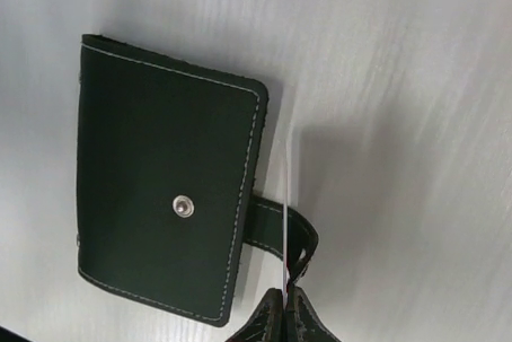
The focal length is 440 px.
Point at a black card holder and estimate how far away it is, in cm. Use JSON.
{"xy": [170, 128], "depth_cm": 16.1}
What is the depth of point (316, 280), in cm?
18.1
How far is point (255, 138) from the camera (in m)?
0.155
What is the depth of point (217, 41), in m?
0.158
